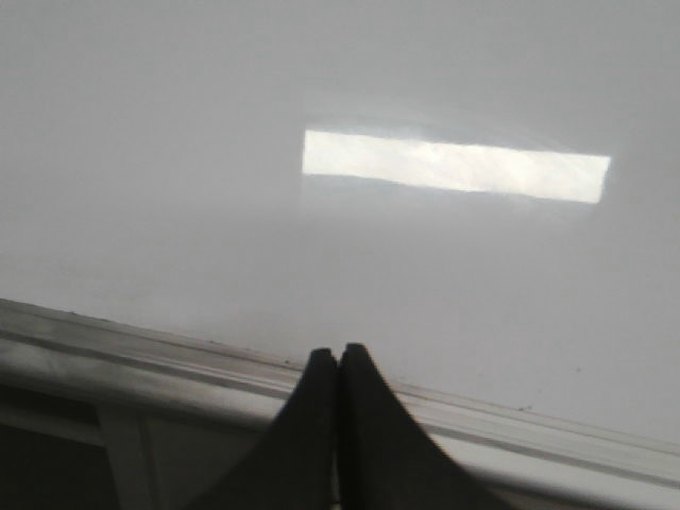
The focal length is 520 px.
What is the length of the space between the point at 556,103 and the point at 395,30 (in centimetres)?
7.4

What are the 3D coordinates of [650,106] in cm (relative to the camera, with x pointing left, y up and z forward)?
(-12.7, 5.7, 21.7)

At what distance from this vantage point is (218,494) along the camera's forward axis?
0.064m

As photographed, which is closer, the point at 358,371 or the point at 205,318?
the point at 358,371

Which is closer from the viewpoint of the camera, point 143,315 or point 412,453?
point 412,453

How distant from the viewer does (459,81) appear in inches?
8.62

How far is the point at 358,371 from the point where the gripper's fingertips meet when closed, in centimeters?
2.0

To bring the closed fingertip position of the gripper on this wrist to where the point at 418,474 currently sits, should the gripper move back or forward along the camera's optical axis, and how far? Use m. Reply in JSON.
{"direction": "back", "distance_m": 0.049}

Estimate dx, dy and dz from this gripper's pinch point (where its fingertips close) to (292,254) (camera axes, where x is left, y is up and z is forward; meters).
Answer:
(0.021, 0.028, 0.091)

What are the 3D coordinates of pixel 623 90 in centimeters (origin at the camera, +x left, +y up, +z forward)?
(-11.5, 6.3, 21.7)

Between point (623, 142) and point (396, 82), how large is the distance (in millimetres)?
96

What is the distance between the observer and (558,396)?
0.675ft

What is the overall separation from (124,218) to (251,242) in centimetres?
5.2

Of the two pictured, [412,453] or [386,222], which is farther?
[386,222]

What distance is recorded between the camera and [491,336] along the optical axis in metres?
0.207

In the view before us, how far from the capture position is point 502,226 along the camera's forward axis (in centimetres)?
21.2

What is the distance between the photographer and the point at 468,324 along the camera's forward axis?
207mm

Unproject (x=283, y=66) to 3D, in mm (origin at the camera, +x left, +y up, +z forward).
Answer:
(26, 75, 220)

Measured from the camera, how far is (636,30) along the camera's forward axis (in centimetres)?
21.8

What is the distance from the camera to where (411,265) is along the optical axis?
20.9cm

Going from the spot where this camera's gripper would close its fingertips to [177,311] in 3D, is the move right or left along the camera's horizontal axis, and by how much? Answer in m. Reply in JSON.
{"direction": "left", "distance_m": 0.068}

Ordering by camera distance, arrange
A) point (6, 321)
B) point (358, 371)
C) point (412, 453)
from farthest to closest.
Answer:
point (6, 321) > point (358, 371) > point (412, 453)

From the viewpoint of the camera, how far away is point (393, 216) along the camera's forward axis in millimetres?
212

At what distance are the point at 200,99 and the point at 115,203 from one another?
0.056m

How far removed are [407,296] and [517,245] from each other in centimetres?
4.9

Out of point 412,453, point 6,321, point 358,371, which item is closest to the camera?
point 412,453

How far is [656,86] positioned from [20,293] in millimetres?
272
